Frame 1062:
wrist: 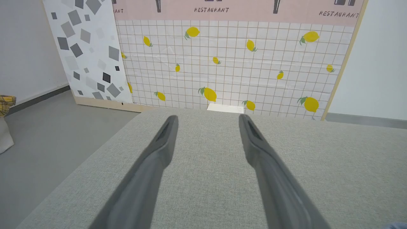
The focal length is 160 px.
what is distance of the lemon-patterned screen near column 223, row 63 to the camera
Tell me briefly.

The lemon-patterned screen near column 223, row 63 sits about 882 mm away.

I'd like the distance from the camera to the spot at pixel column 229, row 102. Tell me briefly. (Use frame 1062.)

986 mm, roughly.

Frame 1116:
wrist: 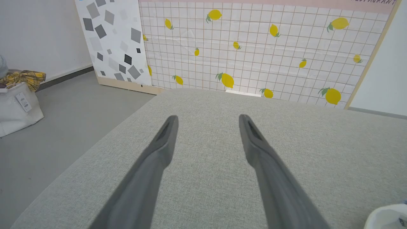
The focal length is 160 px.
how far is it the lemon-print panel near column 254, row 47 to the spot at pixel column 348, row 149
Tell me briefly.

Best guess: 706 mm.

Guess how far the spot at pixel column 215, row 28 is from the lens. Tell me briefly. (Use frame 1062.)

Estimated at 808 mm.

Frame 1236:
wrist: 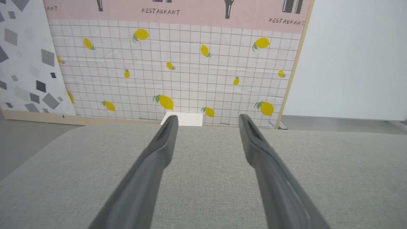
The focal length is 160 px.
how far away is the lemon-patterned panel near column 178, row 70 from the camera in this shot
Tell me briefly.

Roughly 825 mm.

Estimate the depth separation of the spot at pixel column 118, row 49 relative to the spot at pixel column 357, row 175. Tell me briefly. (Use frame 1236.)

Something like 513 mm.

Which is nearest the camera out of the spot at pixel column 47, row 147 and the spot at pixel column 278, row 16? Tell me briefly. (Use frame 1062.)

The spot at pixel column 278, row 16 is closer.

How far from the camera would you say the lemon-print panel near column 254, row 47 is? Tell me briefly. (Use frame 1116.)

That's 842 mm.

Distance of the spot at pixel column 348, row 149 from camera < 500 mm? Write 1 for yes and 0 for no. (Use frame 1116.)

1

